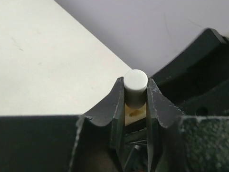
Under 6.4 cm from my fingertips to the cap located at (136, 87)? yep
